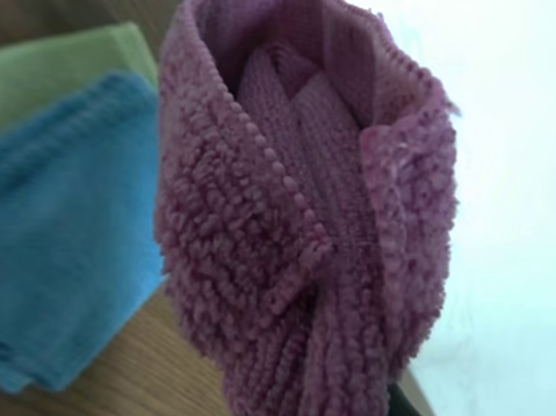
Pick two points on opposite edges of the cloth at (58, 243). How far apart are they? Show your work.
True size ≈ 14.6 cm
Edge pixels: (58, 102), (58, 389)
Apparent size = 389 − 102 = 287 px
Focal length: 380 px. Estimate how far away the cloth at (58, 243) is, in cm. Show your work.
Depth = focal length × true size ÷ apparent size = 380 × 14.6 ÷ 287 = 19.3 cm
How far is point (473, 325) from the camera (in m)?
0.604
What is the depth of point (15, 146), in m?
0.163
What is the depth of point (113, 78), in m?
0.202
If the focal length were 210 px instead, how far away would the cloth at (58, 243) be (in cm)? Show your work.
Depth = focal length × true size ÷ apparent size = 210 × 14.6 ÷ 287 = 10.7 cm
